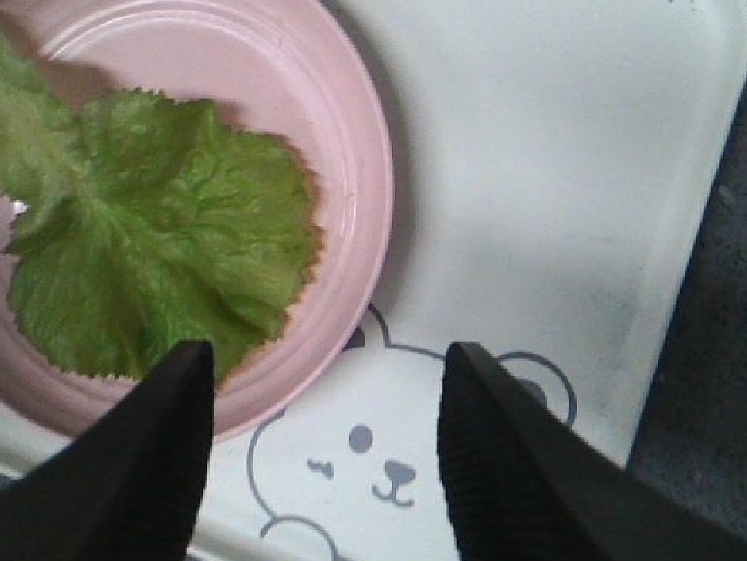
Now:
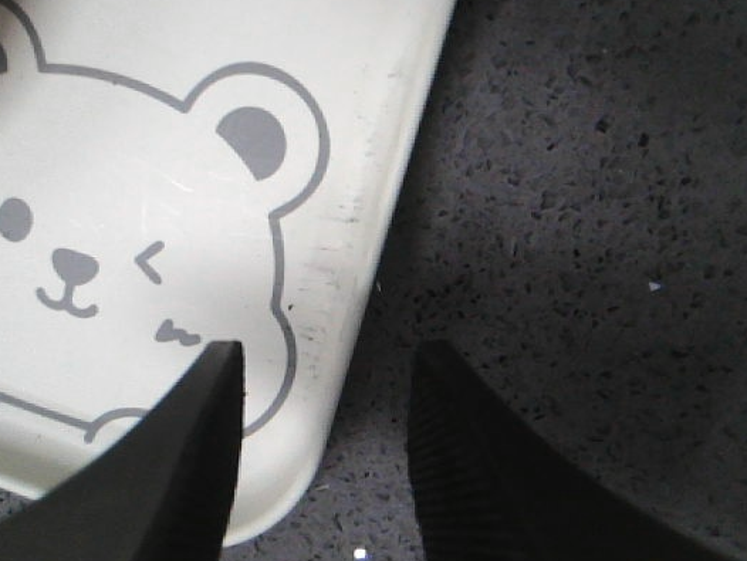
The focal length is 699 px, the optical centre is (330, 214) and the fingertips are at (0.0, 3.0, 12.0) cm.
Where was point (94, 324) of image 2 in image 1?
[410, 512]
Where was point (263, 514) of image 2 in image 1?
out of view
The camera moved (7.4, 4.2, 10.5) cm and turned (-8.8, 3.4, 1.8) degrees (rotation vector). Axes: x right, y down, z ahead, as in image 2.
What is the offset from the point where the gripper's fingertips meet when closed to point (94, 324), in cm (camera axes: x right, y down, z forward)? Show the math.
Match in image 1: (410, 512)
Lens distortion: small
Corrected for the turn = (410, 512) rotated by (8.8, -3.4, -1.8) degrees = (372, 389)
Disparity in x = 372 - 94 = 278 px
Pixels from centre = 372 - 330 = 42 px
Depth = (focal length · move right - pixels from centre · move ahead) / disparity = (699 · 7.4 - 42 · 10.5) / 278 = (5172.6 - 441) / 278 = 4731.6 / 278 = 17.0 cm
Right of the camera = (x - centre x) · depth / focal length = (94 - 330) · 17.0 / 699 = -5.7 cm
Down from the camera = (y - centre y) · depth / focal length = (324 - 214) · 17.0 / 699 = 2.7 cm
Offset = (right, down, depth) - fingertips = (-5.7, 2.7, 17.0) - (0.0, 3.0, 12.0) = (-5.7, -0.3, 5.0) cm
Between the fingers? no
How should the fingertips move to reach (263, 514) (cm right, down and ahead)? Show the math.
Match in image 1: out of view, so can't triangulate
Estimated depth ≈ 15.8 cm
Right of the camera = (x - centre x) · depth / focal length = (263 - 330) · 15.8 / 699 = -1.5 cm
Down from the camera = (y - centre y) · depth / focal length = (514 - 214) · 15.8 / 699 = 6.8 cm
Offset = (right, down, depth) - fingertips = (-1.5, 6.8, 15.8) - (0.0, 3.0, 12.0) = (-1.5, 3.8, 3.8) cm
Between the fingers? no
